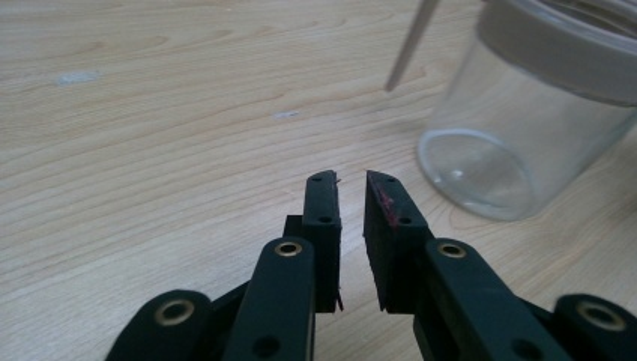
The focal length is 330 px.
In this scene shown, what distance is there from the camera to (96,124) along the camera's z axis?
172mm

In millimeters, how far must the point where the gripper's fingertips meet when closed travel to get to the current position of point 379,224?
28

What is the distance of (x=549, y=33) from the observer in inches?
4.32

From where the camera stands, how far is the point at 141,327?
5.4 cm

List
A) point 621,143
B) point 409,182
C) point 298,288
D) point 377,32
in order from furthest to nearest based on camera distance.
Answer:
point 377,32, point 621,143, point 409,182, point 298,288

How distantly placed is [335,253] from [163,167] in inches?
4.61

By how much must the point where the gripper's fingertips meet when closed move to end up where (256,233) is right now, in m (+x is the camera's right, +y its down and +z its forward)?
(-0.037, 0.016, 0.030)

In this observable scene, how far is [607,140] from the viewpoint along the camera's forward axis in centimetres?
13.9

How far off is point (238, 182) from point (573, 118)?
0.477 feet

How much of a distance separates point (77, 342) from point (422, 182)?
165mm

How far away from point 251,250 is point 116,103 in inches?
4.87

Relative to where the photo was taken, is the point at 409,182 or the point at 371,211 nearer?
the point at 371,211

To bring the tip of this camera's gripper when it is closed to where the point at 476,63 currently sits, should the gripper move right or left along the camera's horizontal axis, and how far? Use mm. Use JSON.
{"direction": "right", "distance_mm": 56}

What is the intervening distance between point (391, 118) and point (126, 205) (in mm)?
162

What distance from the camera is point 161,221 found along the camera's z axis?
0.14 metres

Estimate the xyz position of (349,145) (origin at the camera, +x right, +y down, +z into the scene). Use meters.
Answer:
(0.018, -0.021, 0.193)

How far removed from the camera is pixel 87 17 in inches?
9.57

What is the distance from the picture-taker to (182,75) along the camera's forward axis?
0.21m

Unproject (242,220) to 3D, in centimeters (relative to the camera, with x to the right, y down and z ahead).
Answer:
(-3.4, 1.8, 14.7)

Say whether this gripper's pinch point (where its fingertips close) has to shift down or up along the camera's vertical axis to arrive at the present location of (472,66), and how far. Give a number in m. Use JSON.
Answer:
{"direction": "up", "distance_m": 0.056}

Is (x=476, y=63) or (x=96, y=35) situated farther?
(x=96, y=35)

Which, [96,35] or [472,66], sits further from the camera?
[96,35]

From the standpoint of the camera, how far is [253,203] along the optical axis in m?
0.15

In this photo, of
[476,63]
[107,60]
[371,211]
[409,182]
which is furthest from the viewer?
[107,60]

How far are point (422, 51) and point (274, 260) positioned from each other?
286 mm

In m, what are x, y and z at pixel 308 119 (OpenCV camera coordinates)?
(-0.006, -0.038, 0.203)

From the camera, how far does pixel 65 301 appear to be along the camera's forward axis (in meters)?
0.11
